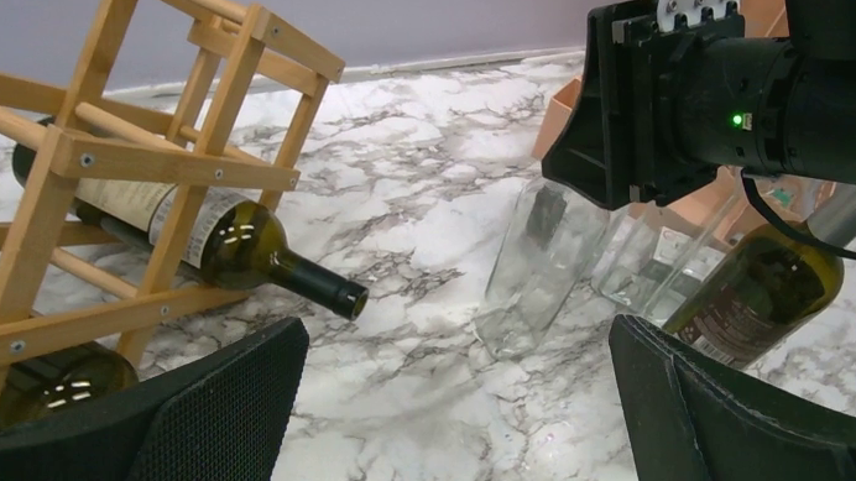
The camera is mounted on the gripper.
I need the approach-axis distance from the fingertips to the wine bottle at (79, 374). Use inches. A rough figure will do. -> 3 in
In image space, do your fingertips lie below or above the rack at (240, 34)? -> Below
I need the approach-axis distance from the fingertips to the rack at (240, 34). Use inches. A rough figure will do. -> 10 in
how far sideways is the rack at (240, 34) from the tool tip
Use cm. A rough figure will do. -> Left by 15 cm
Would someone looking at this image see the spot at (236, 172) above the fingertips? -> Yes
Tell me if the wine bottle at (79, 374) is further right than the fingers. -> No
